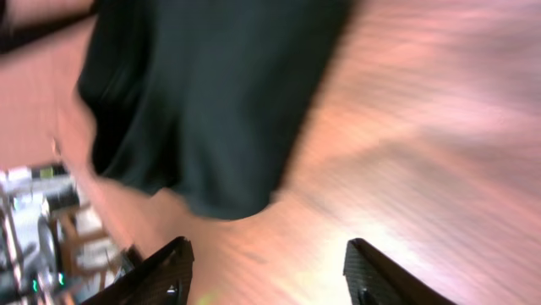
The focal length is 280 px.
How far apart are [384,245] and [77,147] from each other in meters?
0.627

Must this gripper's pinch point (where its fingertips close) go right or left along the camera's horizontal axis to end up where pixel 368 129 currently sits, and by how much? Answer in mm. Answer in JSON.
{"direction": "right", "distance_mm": 63}

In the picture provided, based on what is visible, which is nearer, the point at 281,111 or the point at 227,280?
the point at 281,111

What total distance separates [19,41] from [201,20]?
0.080 meters

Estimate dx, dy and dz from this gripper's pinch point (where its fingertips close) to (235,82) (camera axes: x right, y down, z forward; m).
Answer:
(-0.018, -0.074, 0.060)

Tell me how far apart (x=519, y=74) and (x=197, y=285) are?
14.26 inches

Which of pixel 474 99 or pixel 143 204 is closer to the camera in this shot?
pixel 474 99

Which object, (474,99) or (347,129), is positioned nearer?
(474,99)

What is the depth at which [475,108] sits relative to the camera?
136mm

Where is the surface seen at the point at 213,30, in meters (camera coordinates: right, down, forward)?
(-0.029, -0.064, 0.145)

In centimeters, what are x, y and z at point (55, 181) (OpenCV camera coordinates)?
(-250.2, 35.9, 319.4)

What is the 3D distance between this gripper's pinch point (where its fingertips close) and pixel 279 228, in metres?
0.146

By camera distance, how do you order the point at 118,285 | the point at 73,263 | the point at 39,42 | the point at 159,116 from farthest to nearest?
the point at 73,263, the point at 159,116, the point at 39,42, the point at 118,285

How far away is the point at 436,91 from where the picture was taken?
0.146 m

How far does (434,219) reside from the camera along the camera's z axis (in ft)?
0.514

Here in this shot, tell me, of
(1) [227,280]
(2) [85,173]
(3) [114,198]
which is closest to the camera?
(1) [227,280]

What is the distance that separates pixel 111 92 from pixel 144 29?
4.4 centimetres

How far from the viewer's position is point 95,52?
0.157 m

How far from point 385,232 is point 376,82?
9.5cm

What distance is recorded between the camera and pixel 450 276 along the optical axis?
6.14 inches

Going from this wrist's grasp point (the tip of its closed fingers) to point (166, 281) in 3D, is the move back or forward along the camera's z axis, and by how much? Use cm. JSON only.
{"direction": "back", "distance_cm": 2.2}

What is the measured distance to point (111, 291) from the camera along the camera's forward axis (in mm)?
58

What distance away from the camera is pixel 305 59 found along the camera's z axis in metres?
0.163

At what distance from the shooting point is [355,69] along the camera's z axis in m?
0.172

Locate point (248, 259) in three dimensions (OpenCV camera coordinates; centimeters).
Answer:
(-1.9, 10.7, 27.0)

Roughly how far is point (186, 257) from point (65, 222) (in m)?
2.264

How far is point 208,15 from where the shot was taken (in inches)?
5.65
